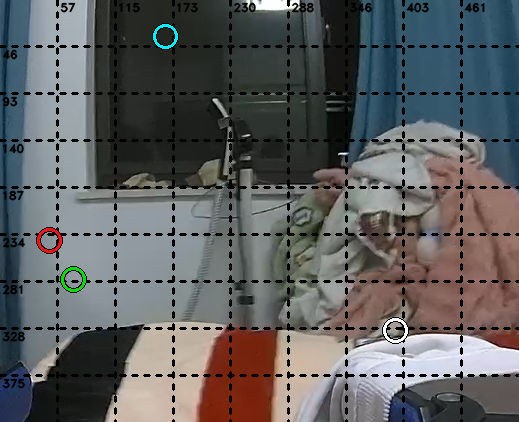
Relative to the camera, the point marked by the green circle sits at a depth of 6.0 ft.
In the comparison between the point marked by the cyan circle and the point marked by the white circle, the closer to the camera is the point marked by the white circle.
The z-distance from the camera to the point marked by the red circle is 6.0 ft.
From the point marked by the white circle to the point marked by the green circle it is 4.1 ft.
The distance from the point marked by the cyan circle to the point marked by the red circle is 3.1 ft.
